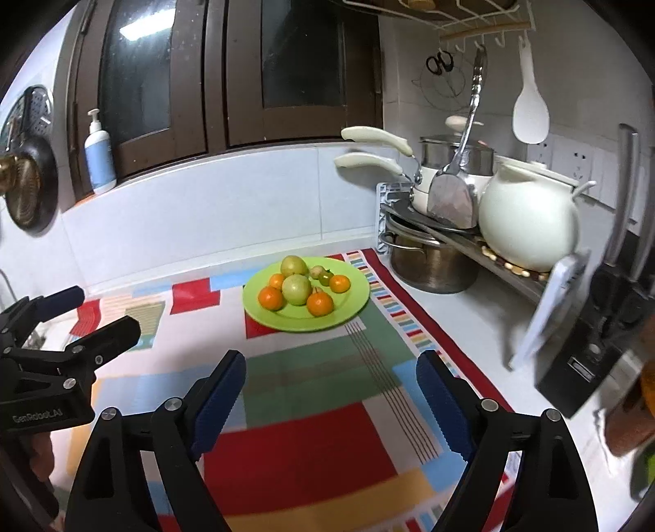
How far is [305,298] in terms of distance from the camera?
15.69 inches

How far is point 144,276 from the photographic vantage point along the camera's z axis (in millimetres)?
435

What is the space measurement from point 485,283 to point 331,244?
0.34 meters

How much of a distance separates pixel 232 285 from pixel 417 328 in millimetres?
352

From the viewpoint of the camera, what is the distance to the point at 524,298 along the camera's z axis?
409 mm

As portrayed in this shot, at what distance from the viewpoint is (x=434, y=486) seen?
0.17 m

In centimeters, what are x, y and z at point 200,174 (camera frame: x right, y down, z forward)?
(-24.3, -19.7, 39.3)

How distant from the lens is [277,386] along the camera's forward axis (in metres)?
0.29

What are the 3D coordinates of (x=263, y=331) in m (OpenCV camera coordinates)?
(-0.104, 0.077, 0.370)

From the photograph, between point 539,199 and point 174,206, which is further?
point 174,206

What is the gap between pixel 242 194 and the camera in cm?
44.2

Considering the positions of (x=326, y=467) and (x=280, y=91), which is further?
(x=280, y=91)

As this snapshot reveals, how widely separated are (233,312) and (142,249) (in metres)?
0.25

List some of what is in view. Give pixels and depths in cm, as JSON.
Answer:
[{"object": "white round pot", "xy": [528, 221], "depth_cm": 21.4}, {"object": "steel pot", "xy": [432, 262], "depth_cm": 41.0}, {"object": "counter", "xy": [462, 311], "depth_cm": 39.4}, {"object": "orange fruit", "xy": [319, 304], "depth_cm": 37.4}]

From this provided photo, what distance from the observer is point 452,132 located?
357 millimetres

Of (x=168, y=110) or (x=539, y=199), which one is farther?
(x=168, y=110)

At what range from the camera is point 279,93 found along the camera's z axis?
1.364 feet

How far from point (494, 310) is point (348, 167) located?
402 mm
